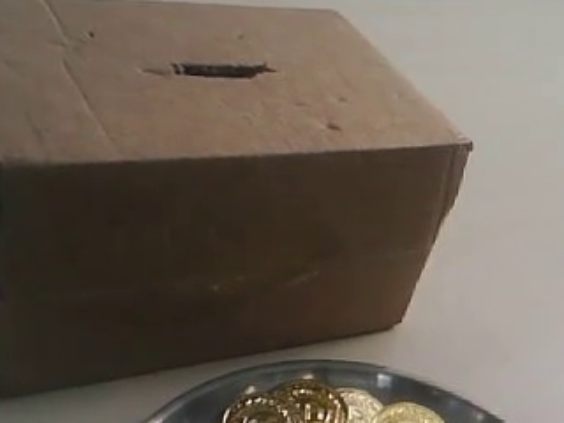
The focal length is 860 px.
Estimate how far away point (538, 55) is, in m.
0.785
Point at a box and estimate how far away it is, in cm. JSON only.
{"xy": [166, 184], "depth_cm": 30.3}
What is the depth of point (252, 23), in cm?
40.5
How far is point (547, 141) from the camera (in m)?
0.647
